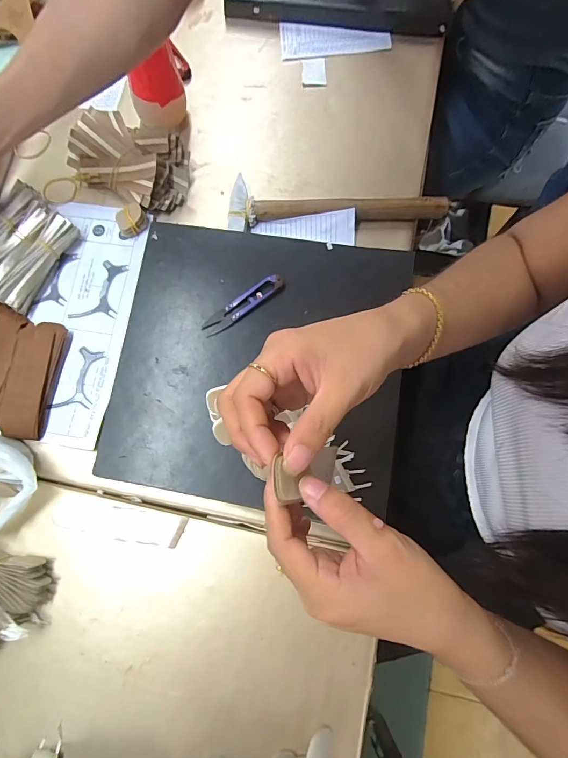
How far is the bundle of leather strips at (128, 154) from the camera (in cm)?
46.2
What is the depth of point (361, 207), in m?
0.435
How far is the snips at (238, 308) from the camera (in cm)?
41.5
